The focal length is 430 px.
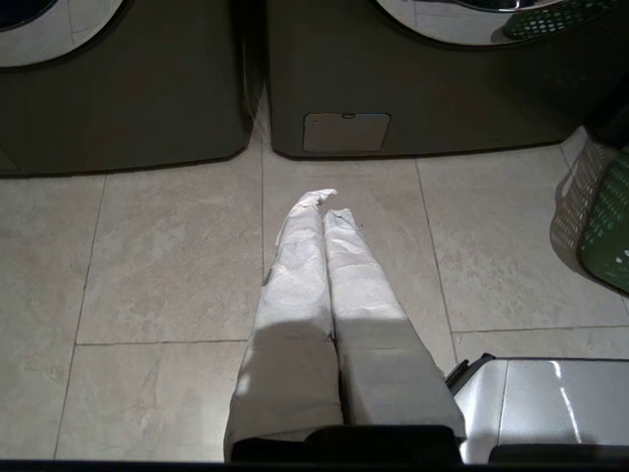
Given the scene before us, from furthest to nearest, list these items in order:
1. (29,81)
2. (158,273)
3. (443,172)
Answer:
(443,172)
(158,273)
(29,81)

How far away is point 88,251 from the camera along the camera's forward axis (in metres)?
0.805

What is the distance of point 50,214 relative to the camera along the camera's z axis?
83.6 cm

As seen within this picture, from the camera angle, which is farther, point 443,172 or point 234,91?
point 443,172

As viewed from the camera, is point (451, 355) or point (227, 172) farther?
point (227, 172)

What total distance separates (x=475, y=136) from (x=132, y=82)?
0.670 metres

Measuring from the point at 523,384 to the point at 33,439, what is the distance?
733 mm

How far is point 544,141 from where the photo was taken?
3.145 ft

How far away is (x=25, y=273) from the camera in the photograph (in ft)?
2.544

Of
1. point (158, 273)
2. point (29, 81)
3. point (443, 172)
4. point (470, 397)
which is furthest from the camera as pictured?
point (443, 172)

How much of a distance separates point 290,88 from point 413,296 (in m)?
0.438

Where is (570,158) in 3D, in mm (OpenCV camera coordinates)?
(562, -171, 977)

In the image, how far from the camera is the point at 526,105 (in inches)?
33.02

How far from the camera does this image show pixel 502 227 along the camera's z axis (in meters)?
0.883

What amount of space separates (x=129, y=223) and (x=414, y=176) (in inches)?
23.87

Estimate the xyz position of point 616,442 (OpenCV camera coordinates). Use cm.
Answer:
(32.5, 22.3, 47.5)

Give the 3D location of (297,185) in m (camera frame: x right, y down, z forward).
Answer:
(-0.038, -0.105, 0.898)

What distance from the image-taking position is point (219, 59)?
0.687 m

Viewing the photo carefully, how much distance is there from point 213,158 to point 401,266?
446 millimetres

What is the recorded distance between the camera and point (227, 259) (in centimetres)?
81.4

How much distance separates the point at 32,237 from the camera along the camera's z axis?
810 millimetres

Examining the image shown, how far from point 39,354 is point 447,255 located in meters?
0.777

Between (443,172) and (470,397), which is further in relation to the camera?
(443,172)
